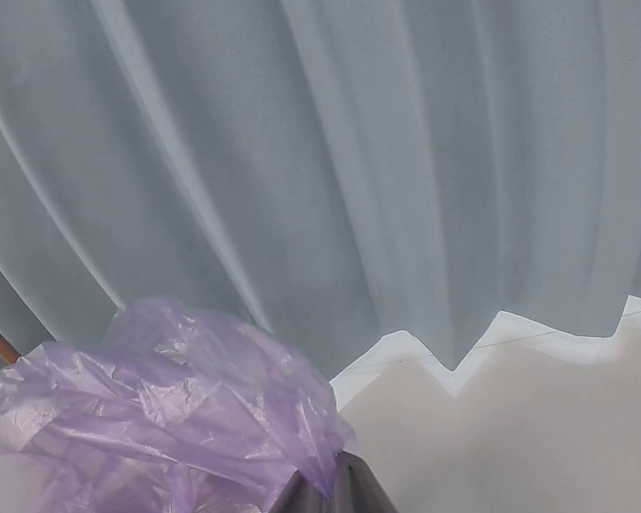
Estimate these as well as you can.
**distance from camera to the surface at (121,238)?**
Looks like 368 millimeters.

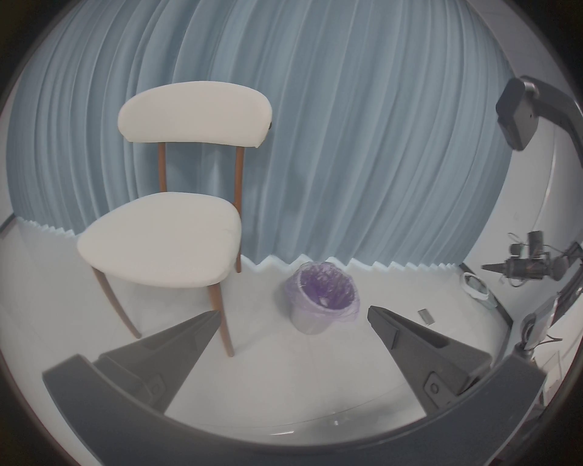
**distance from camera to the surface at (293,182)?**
Looks like 695 millimeters.

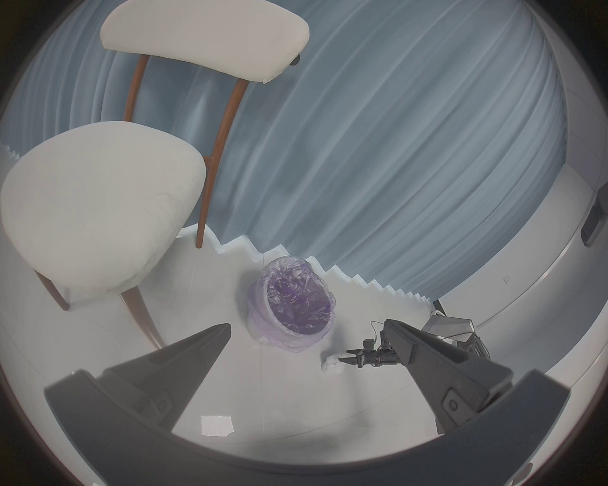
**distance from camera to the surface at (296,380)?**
Looks like 494 millimeters.

